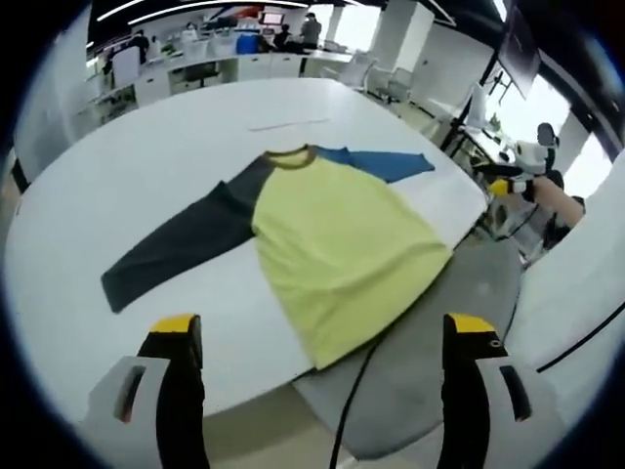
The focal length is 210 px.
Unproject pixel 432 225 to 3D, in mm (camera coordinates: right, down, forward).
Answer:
(271, -12, 453)

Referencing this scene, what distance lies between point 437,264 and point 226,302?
0.40 m

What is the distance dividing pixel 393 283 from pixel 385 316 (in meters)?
0.06

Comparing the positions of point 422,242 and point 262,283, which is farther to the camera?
point 422,242

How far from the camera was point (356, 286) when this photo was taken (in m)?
0.32

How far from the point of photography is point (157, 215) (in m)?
0.31

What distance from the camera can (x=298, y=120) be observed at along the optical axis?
621mm

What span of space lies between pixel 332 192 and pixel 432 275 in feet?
0.88

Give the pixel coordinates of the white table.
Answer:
[118, 186]

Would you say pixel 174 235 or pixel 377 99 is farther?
pixel 377 99

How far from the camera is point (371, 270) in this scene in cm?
34.1

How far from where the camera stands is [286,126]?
0.58 m

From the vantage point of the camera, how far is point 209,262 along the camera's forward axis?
0.963ft

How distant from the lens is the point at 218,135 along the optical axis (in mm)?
496

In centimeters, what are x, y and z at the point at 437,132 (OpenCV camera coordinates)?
(135.9, -114.4, 195.4)

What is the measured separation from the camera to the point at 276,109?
0.65 m

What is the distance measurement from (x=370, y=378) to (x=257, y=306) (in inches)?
7.80

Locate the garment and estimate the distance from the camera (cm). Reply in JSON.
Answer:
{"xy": [333, 244], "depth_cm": 36.0}

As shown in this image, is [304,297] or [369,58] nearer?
[304,297]
